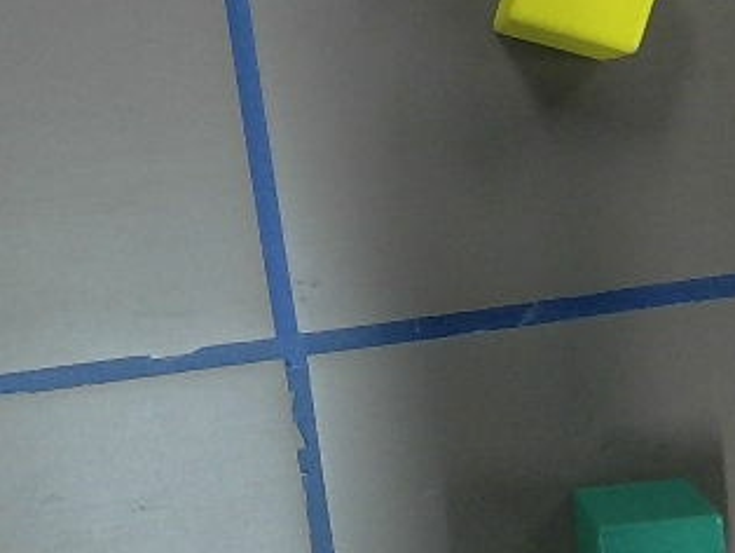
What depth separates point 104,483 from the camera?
480 millimetres

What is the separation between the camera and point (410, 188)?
18.40 inches

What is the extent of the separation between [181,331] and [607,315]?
0.18 m

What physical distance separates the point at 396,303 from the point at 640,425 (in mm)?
118

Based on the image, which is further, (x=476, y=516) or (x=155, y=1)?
(x=476, y=516)

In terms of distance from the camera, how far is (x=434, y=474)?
48.4cm

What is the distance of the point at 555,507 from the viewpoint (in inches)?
19.16

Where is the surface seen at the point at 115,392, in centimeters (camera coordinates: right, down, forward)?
(-11.2, 5.2, 47.5)

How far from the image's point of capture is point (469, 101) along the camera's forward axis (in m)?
0.46

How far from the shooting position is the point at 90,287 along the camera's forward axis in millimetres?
469

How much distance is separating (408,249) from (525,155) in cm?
6.2

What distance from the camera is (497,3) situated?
45.9 centimetres

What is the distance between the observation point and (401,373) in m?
0.48

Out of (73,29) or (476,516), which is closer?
(73,29)

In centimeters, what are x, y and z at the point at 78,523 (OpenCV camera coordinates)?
(-13.2, 11.3, 48.2)

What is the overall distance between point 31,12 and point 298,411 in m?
0.21

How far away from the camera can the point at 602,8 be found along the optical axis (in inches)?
16.20

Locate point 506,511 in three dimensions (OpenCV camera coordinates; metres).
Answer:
(0.061, 0.105, 0.487)

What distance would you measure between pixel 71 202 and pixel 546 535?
0.839 ft
